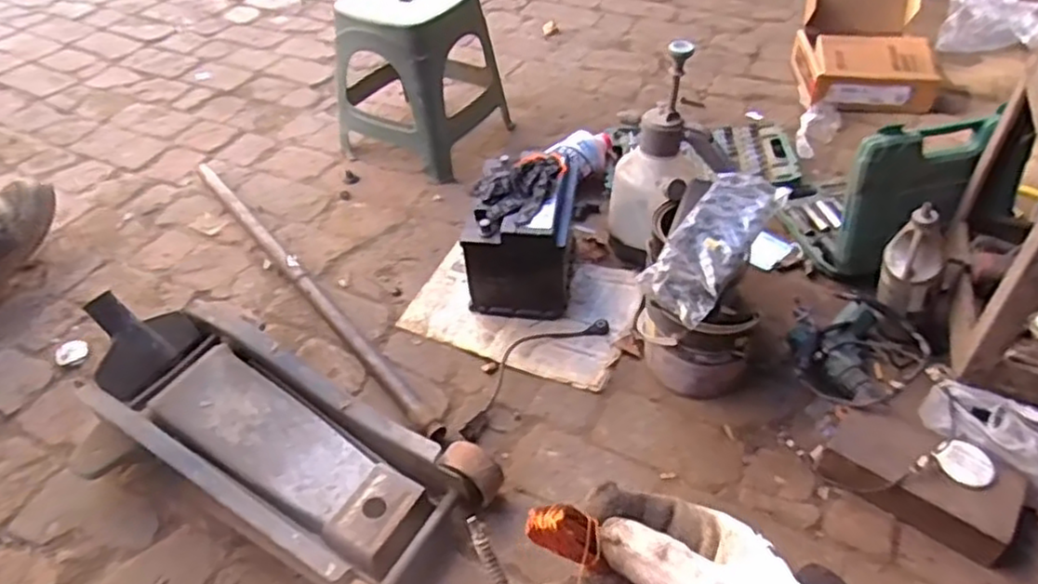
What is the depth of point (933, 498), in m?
0.919
